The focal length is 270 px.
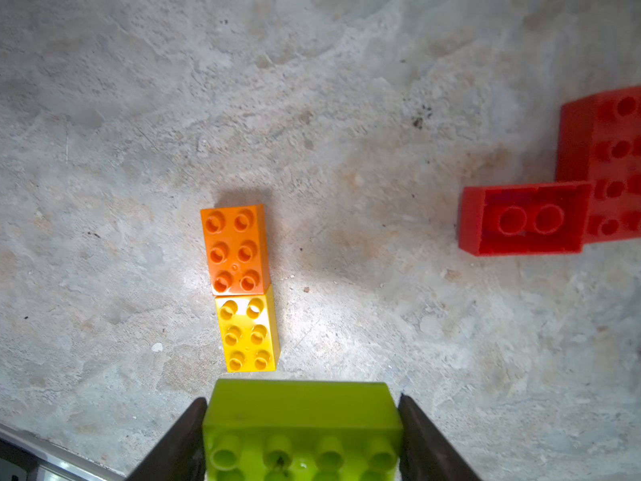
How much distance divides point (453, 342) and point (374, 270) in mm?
67

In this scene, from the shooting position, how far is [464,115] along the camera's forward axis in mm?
154

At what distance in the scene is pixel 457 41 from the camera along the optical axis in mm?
152

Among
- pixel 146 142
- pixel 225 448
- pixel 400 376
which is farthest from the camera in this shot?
pixel 400 376

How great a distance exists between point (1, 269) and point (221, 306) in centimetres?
17.8

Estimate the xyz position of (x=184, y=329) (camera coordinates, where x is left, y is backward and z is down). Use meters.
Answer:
(0.097, -0.180, 0.059)

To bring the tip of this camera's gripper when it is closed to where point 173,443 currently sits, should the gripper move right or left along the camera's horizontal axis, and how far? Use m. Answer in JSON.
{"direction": "left", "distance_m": 0.032}

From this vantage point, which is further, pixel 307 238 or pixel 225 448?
pixel 307 238

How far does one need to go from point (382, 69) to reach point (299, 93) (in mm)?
46

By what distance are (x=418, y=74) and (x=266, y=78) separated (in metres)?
0.083

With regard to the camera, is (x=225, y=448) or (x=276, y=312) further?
(x=276, y=312)

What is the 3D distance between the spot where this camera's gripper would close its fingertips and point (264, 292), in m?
0.072

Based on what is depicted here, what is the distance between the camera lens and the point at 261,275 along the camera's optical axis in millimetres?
152

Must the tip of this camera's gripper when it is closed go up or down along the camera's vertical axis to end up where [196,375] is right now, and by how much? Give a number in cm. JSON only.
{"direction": "down", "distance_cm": 3.8}

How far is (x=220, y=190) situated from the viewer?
0.167m

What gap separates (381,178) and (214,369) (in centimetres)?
16.6

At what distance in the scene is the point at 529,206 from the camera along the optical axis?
0.142m

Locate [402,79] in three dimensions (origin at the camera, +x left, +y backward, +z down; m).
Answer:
(-0.043, -0.155, -0.081)

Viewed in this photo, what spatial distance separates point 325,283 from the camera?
17.3 cm

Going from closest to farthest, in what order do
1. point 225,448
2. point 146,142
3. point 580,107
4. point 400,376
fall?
point 225,448 → point 580,107 → point 146,142 → point 400,376

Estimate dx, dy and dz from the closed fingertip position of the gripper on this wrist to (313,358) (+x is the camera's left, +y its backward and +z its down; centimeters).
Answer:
(-0.2, -9.1, 2.1)

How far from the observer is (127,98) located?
158 millimetres

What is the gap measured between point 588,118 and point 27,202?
327mm

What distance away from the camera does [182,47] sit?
0.153m

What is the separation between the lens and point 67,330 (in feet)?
0.602

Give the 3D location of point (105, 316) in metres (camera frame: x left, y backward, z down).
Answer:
(0.157, -0.181, 0.052)
